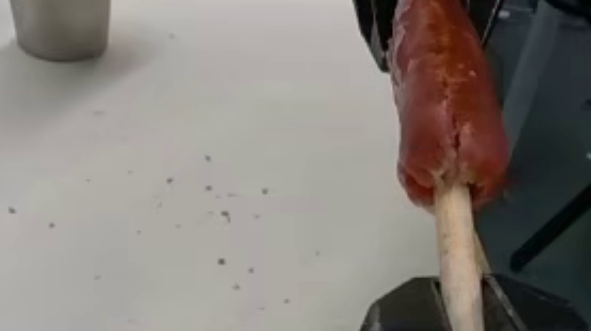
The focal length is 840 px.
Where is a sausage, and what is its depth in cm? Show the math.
Position in the image: (440, 75)
Edges: (393, 88), (491, 81)
Apparent size = √((491 - 393)² + (88 - 81)²) = 98 px
True size ≈ 1.6 cm
Depth = focal length × true size / apparent size = 840 × 1.6 / 98 = 13.7 cm
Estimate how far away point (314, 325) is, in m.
0.324
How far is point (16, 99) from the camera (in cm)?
40.9
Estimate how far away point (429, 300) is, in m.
0.087
